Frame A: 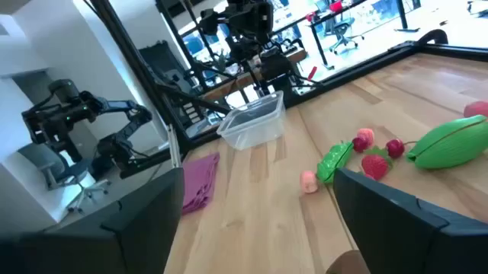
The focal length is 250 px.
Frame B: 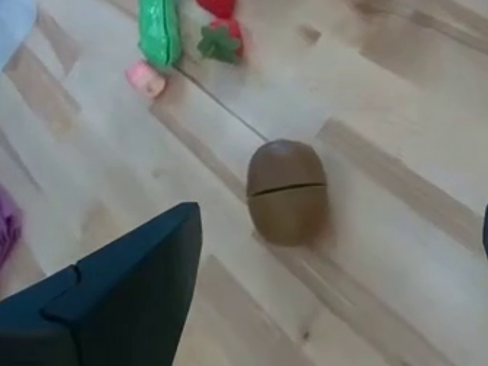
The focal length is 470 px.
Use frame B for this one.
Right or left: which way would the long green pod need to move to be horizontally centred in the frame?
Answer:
right
